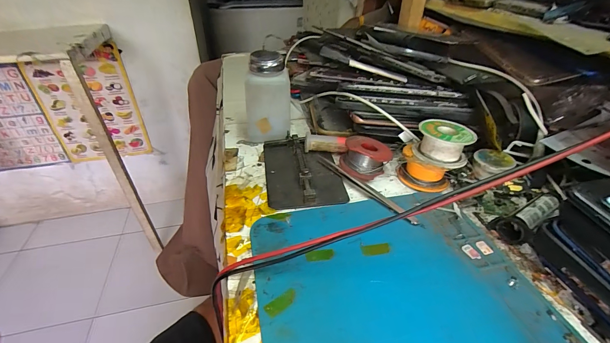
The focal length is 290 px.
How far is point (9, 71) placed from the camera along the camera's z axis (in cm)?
116.4

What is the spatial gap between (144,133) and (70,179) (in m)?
0.506

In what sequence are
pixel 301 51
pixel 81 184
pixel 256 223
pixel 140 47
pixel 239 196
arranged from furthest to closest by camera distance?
pixel 81 184 → pixel 140 47 → pixel 301 51 → pixel 239 196 → pixel 256 223

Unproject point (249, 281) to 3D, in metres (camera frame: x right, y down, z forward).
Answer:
(-0.041, 0.081, 0.216)

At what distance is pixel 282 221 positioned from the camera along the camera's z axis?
0.862ft

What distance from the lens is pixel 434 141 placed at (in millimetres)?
285

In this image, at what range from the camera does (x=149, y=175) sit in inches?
60.81

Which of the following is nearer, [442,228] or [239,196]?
[442,228]

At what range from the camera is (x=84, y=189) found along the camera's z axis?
5.122ft

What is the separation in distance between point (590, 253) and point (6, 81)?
5.736 feet

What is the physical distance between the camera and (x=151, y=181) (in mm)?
1567

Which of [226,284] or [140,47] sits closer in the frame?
[226,284]

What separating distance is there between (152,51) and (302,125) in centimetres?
113.8

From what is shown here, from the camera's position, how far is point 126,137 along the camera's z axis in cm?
141.0

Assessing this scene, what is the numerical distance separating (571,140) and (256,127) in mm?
334

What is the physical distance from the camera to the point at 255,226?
259 mm

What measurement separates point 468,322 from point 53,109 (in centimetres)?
165.2

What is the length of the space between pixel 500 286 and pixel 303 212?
163mm

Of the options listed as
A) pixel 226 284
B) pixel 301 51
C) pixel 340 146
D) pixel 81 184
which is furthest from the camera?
pixel 81 184

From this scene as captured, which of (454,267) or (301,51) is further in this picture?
(301,51)

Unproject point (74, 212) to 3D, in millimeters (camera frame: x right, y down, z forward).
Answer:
(-1251, 225, 1594)

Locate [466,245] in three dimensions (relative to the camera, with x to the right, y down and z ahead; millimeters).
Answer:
(135, 62, 246)

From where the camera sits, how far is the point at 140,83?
4.281ft
